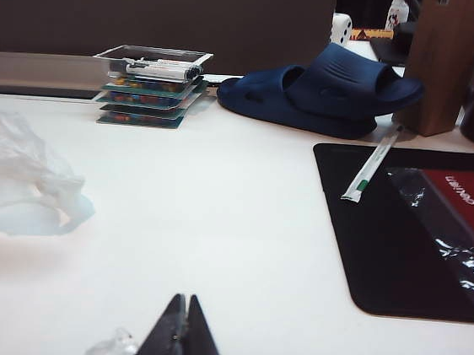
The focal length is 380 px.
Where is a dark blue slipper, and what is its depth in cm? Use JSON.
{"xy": [325, 89], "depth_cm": 54.6}
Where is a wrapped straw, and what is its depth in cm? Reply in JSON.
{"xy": [372, 168], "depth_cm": 46.6}
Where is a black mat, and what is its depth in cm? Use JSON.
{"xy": [385, 237], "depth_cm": 36.2}
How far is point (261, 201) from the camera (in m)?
0.416
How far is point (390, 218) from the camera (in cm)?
38.7
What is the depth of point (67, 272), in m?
0.318
